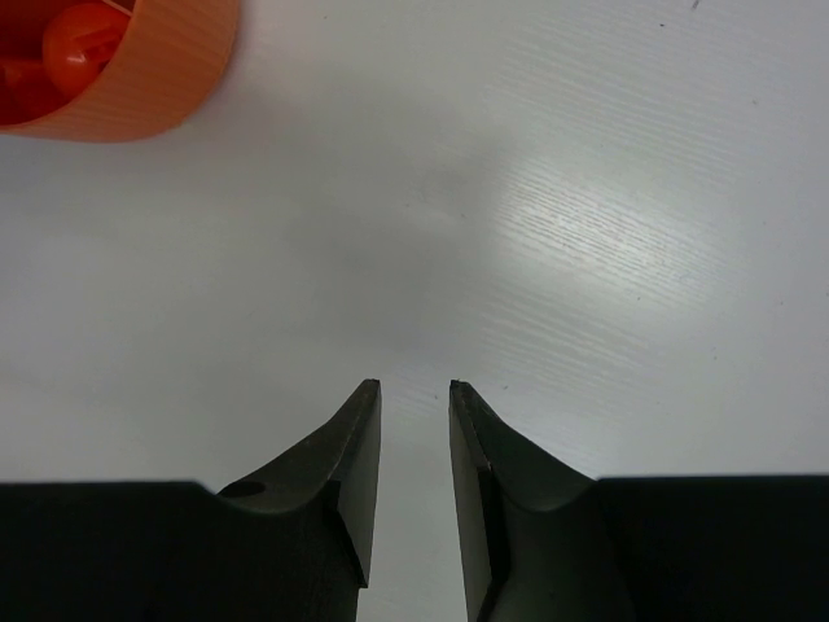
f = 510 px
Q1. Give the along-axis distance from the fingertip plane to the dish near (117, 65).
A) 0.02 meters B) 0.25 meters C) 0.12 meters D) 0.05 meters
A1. C)

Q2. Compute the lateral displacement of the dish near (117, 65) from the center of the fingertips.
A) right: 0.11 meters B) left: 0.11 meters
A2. B)

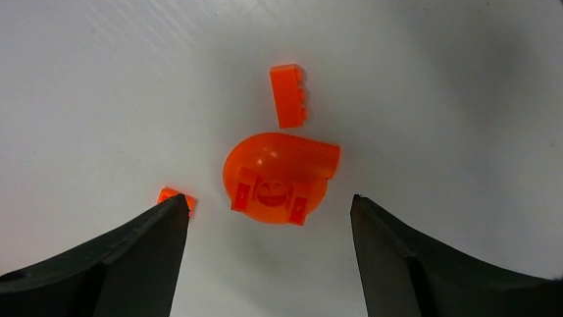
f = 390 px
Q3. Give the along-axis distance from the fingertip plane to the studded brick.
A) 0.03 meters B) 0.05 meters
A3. A)

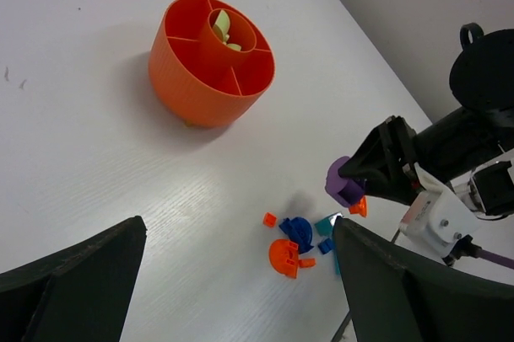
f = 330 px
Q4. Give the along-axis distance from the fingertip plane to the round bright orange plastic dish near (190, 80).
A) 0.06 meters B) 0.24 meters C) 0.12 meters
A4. B)

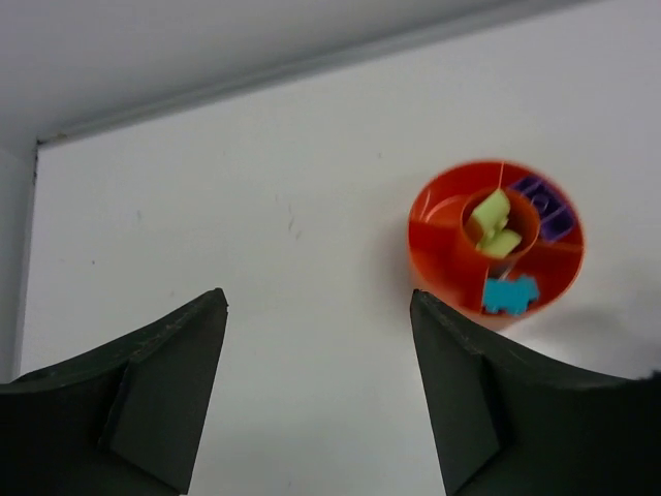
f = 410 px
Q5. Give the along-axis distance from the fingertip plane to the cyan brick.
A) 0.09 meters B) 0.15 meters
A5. A)

